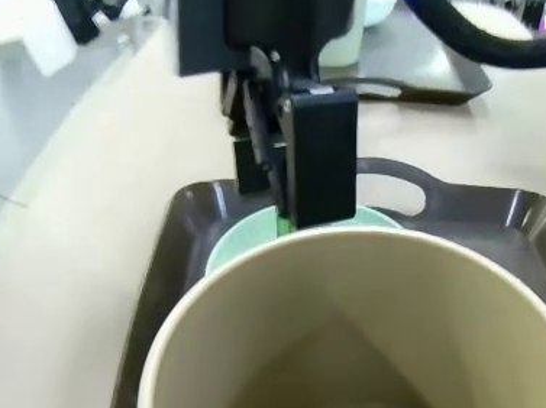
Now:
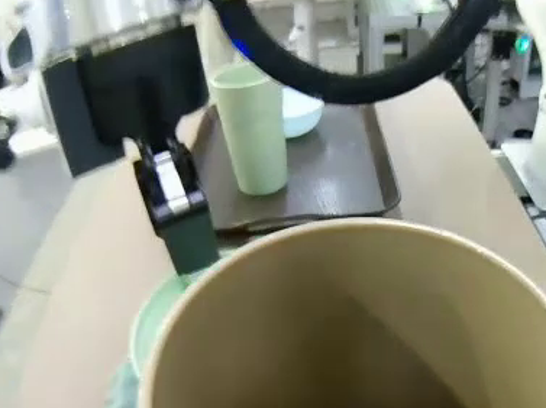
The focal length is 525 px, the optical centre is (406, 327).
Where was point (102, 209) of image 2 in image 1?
[137, 67]
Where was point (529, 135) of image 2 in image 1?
hidden
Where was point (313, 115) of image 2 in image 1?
[385, 5]
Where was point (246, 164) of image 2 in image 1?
hidden
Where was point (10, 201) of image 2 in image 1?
[5, 113]
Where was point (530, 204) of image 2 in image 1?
out of view
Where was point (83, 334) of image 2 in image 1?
[108, 176]
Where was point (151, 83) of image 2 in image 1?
moved
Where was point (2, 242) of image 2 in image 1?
out of view
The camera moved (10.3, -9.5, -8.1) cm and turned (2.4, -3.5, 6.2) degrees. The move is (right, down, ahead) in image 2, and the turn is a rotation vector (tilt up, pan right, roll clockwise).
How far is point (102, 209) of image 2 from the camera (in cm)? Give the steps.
Match in image 1: (137, 67)
Lens distortion: too large to triangulate
Estimated depth ≈ 65.4 cm
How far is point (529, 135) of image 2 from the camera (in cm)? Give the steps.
Match in image 1: hidden, so can't triangulate
Estimated depth ≈ 265.9 cm
